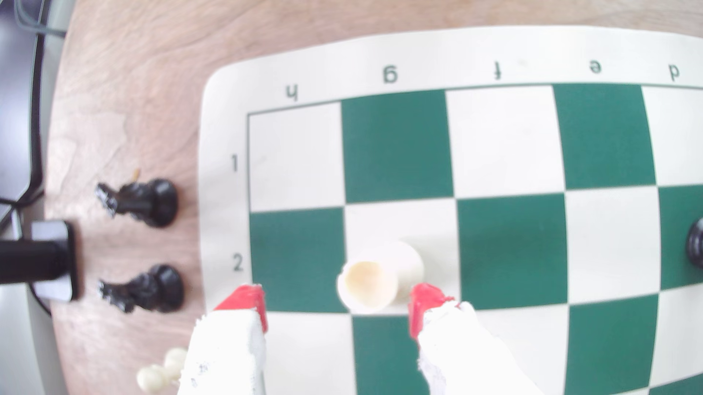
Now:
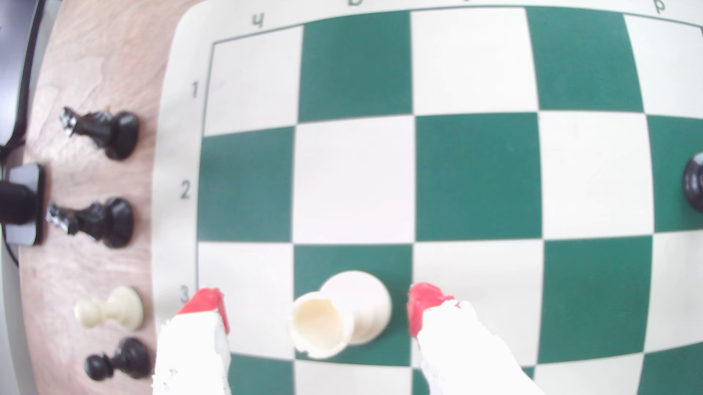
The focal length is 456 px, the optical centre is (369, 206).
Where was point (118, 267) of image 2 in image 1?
[171, 329]
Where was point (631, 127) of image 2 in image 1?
[644, 200]
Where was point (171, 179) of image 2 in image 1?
[221, 251]
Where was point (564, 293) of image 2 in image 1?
[581, 345]
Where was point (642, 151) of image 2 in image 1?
[653, 220]
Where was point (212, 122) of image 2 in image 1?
[258, 198]
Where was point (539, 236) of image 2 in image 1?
[565, 301]
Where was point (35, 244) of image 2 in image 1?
[72, 300]
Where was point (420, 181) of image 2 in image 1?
[462, 258]
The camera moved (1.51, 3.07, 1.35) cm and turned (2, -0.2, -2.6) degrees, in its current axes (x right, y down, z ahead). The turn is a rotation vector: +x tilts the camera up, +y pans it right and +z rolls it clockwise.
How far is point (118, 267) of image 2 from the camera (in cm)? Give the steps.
In image 1: (171, 329)
Lens distortion: too large to triangulate
Estimated depth ≈ 15.9 cm
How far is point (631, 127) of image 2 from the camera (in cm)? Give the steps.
In image 1: (644, 200)
Lens distortion: too large to triangulate
Estimated depth ≈ 11.4 cm
